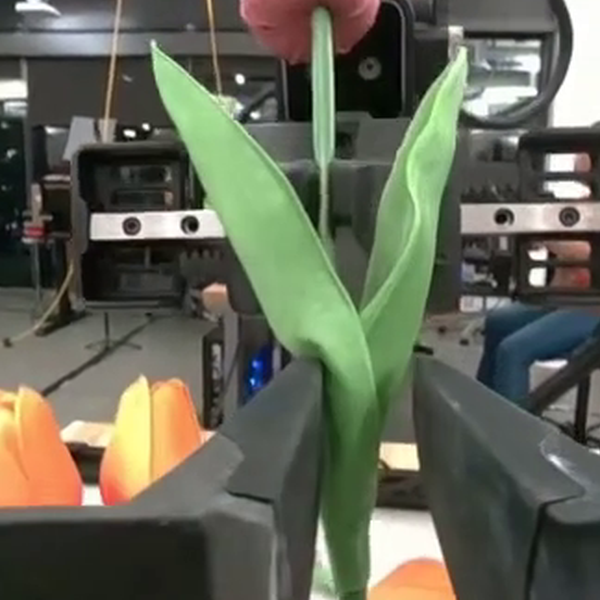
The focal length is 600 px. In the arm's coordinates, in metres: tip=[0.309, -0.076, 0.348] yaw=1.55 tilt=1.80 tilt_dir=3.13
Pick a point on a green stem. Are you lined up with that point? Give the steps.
Green stem: pixel (321, 19)
Where the gripper would land if it went straight down: (369, 386)
Error right in the picture ≈ -0.013 m
Error up in the picture ≈ 0.047 m
Picture right, in the arm's axes = (cos(yaw), sin(yaw)) = (cos(1.55), sin(1.55)) = (0.021, 1.000)
Picture up, in the arm's axes = (-sin(yaw), cos(yaw)) = (-1.000, 0.021)
Move = error right * picture right + error up * picture up = -0.013 * (0.021, 1.000) + 0.047 * (-1.000, 0.021) = (-0.047, -0.012) m
Target = tip + move = (0.309, -0.076) + (-0.047, -0.012) = (0.262, -0.088) m
Length of the move = sqrt((-0.047)^2 + (-0.012)^2) = 0.049 m
Lined up (within 0.02 m)? 0.049 >= 0.02, so no
